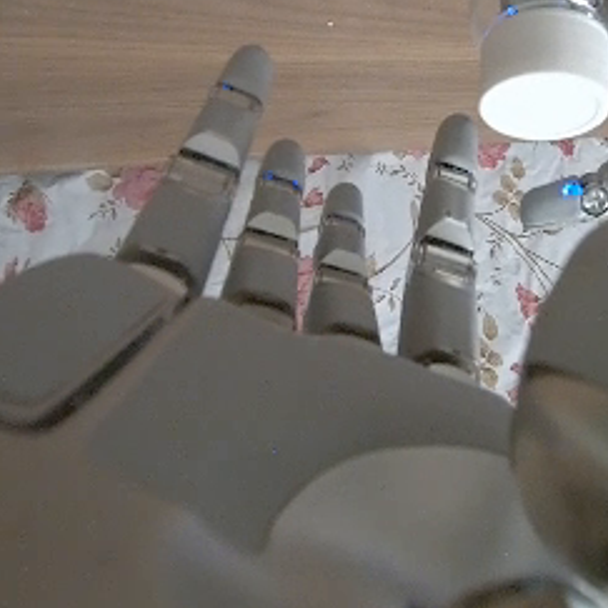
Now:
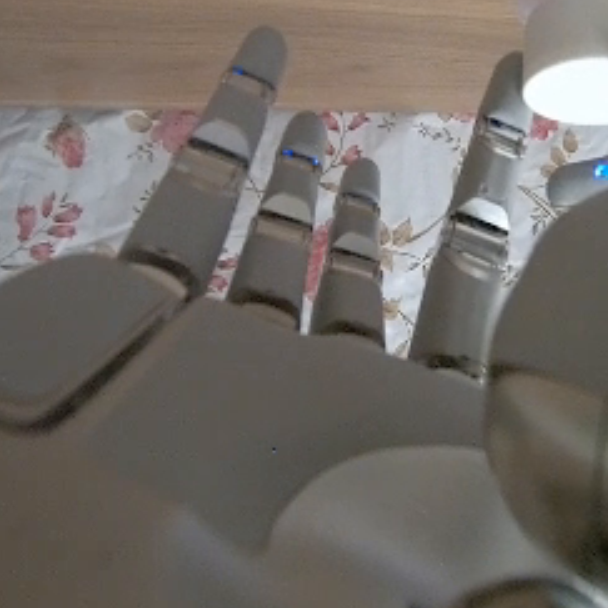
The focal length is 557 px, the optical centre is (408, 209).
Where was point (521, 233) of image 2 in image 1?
[482, 256]
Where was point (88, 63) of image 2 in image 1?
[51, 128]
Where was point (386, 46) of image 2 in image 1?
[341, 92]
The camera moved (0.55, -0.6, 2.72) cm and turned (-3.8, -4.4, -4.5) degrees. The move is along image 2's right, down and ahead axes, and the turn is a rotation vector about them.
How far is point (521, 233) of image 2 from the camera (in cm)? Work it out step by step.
Same point in image 1: (482, 256)
Lens distortion: small
Corrected for the turn = (482, 256) rotated by (3.8, 4.4, 4.5) degrees = (523, 227)
Disparity in y = 227 - 233 = -6 px, too small to triangulate
Depth by eye ≈ 59.3 cm
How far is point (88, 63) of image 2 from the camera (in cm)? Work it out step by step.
Same point in image 1: (51, 128)
Lens distortion: small, but non-square pixels can throw off triangulation
Depth by eye ≈ 46.0 cm
